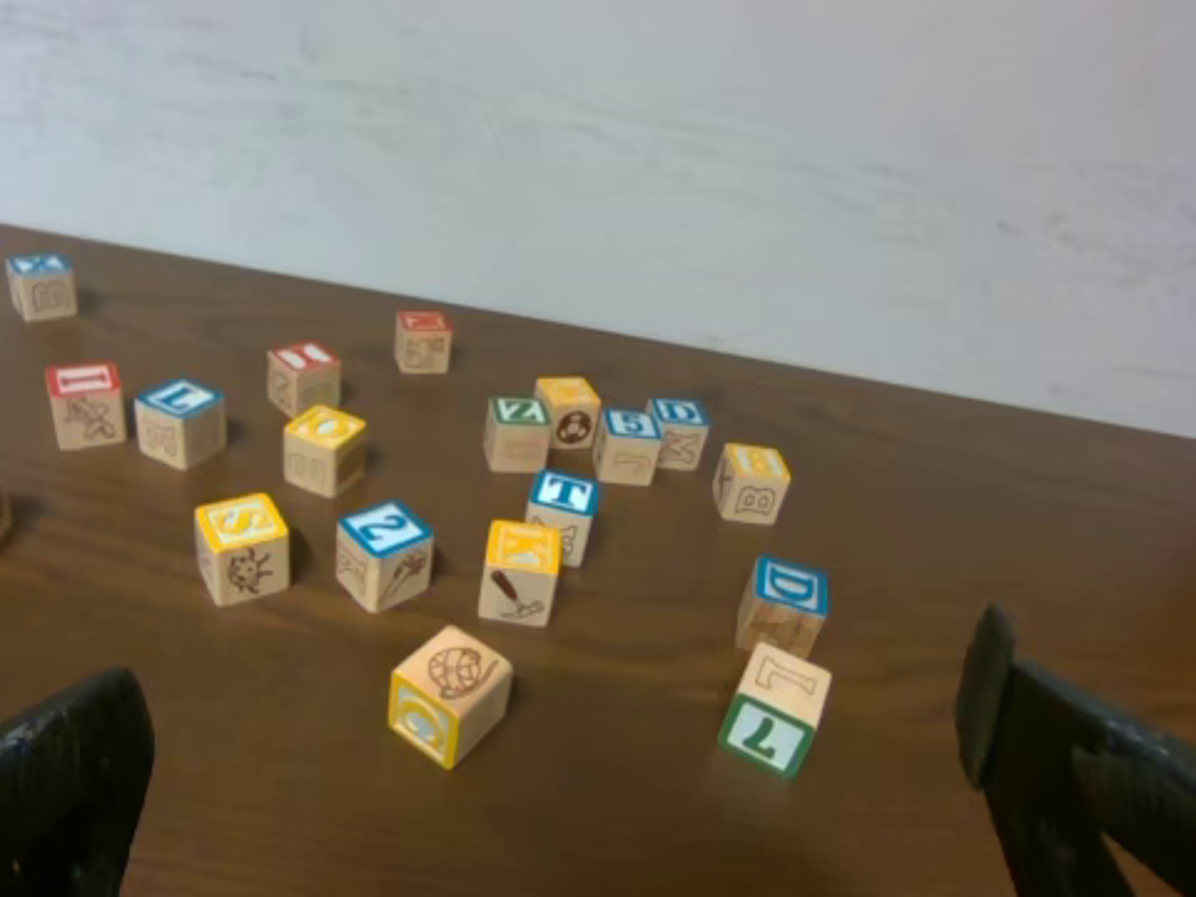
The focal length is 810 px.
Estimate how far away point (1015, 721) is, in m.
0.09
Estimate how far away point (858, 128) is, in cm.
53.8
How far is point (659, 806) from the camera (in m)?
0.28
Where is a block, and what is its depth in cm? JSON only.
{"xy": [454, 673], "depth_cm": 27.4}
